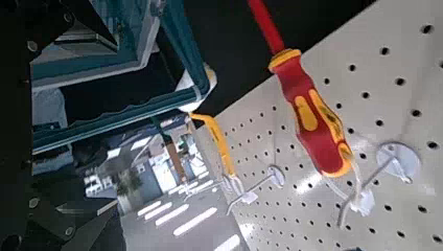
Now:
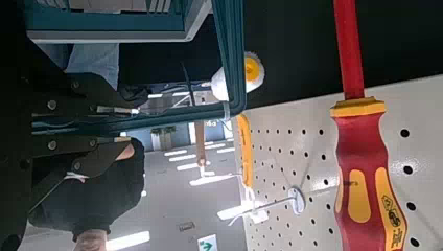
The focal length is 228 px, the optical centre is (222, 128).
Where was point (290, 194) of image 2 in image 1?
[269, 172]
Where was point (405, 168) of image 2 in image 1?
[337, 105]
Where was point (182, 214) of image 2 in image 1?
out of view
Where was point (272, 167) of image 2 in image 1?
[247, 159]
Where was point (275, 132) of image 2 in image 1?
[240, 127]
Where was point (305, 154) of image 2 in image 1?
[269, 132]
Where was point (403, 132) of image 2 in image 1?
[326, 80]
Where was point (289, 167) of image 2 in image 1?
[261, 151]
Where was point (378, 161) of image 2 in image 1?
[308, 85]
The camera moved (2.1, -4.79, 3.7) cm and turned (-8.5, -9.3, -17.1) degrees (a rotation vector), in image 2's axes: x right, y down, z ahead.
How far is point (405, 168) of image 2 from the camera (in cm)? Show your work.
In image 1: (337, 105)
Lens distortion: small
With the camera's turn undone = (337, 105) rotated by (8.5, 9.3, 17.1) degrees = (397, 112)
Disparity in y = 112 - 168 = -56 px
Pixels from centre = 112 - 128 = -16 px
Depth = (focal length · move down - pixels from centre · move ahead) / disparity = (228 · (-4.79) - (-16) · 3.7) / (-56) = (-1092.12 - (-59.2)) / (-56) = -1032.92 / (-56) = 18.4 cm
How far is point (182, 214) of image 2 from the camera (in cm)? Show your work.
In image 1: out of view, so can't triangulate
Depth by eye ≈ 334.7 cm
